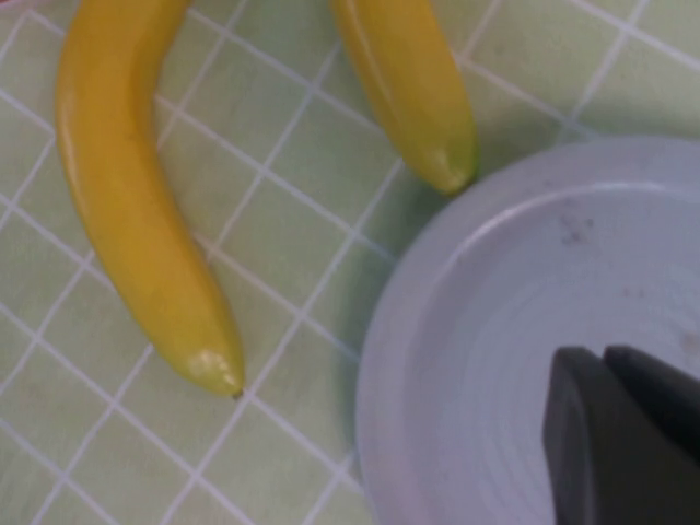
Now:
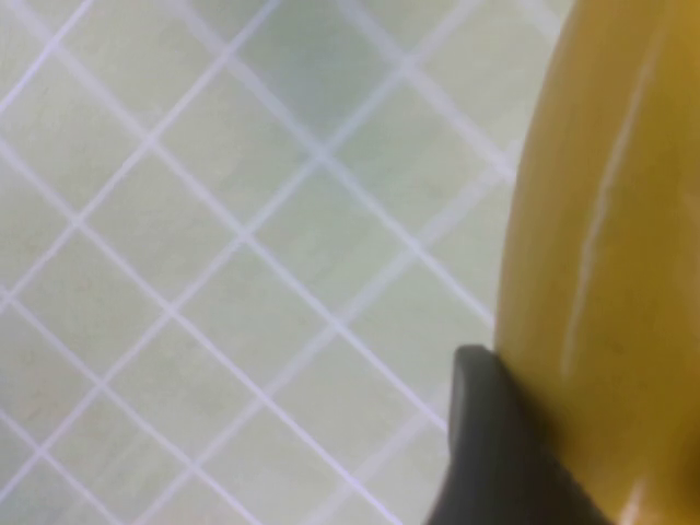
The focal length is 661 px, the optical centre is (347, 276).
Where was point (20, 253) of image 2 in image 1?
out of view
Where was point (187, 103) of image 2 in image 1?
[39, 165]
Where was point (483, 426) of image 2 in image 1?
on the gripper
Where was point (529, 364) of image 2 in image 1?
moved
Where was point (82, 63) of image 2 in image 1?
out of view
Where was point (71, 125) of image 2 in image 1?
out of view
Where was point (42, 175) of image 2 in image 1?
out of view
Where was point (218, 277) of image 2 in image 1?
[73, 293]
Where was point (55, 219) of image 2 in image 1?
out of view
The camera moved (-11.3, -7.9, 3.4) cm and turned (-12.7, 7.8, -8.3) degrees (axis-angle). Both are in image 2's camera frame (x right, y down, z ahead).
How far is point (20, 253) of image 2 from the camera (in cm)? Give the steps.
Match in image 1: out of view, so can't triangulate
Estimated depth ≈ 25.4 cm
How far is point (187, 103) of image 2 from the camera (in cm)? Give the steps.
Match in image 1: (39, 165)
Lens distortion: small
With the camera's turn undone = (39, 165) rotated by (12.7, -7.8, 8.3) degrees = (-74, -69)
Disparity in x = -74 - 187 = -261 px
Pixels from centre = -74 - 347 = -421 px
Depth = (focal length × move right - pixels from centre × move ahead) / disparity = (661 × (-11.3) - (-421) × 3.4) / (-261) = (-7469.3 - (-1431.4)) / (-261) = -6037.9 / (-261) = 23.1 cm
